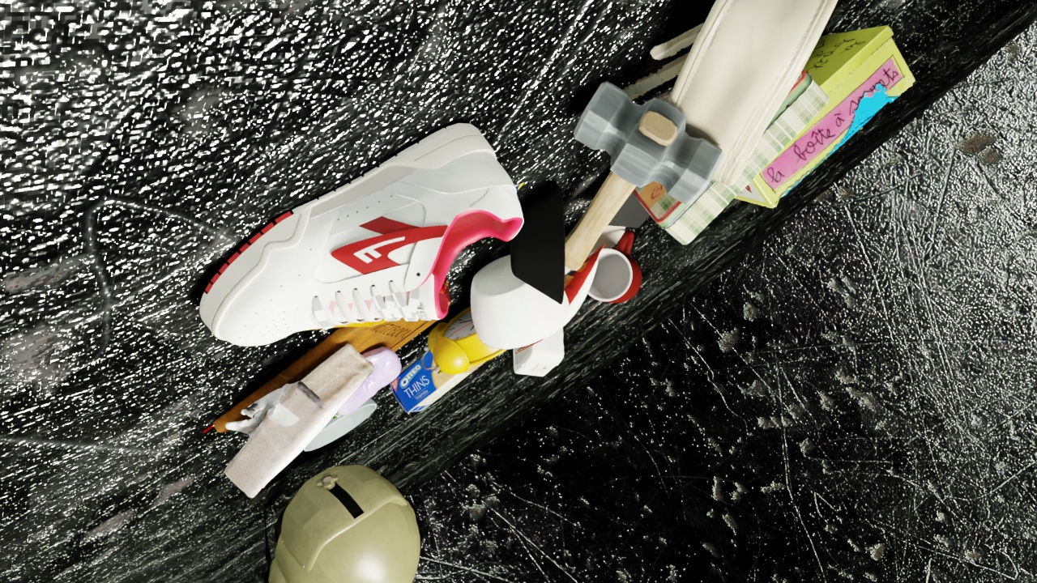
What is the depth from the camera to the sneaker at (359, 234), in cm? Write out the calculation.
Edges: (217, 338), (510, 179)
Actual span across the view: about 23.7 cm
Span in the image = sqrt((510 - 217)^2 + (338 - 179)^2) = 333 px
Focal length: about 740 px
Distance from the camera = focal length * actual span / span in the image = 740 * 23.7 / 333 = 52.7 cm
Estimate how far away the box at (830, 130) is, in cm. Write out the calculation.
Edges: (738, 197), (901, 53)
Actual span across the view: about 25.3 cm
Span in the image = sqrt((901 - 738)^2 + (197 - 53)^2) = 217 px
Distance from the camera = focal length * actual span / span in the image = 740 * 25.3 / 217 = 86.3 cm
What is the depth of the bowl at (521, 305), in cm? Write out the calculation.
Edges: (475, 274), (549, 336)
Actual span across the view: about 11.2 cm
Span in the image = sqrt((549 - 475)^2 + (336 - 274)^2) = 97 px
Distance from the camera = focal length * actual span / span in the image = 740 * 11.2 / 97 = 85.4 cm
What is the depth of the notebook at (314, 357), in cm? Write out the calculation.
Edges: (214, 425), (434, 321)
Actual span across the view: about 27.3 cm
Span in the image = sqrt((434 - 214)^2 + (425 - 321)^2) = 243 px
Distance from the camera = focal length * actual span / span in the image = 740 * 27.3 / 243 = 83.1 cm
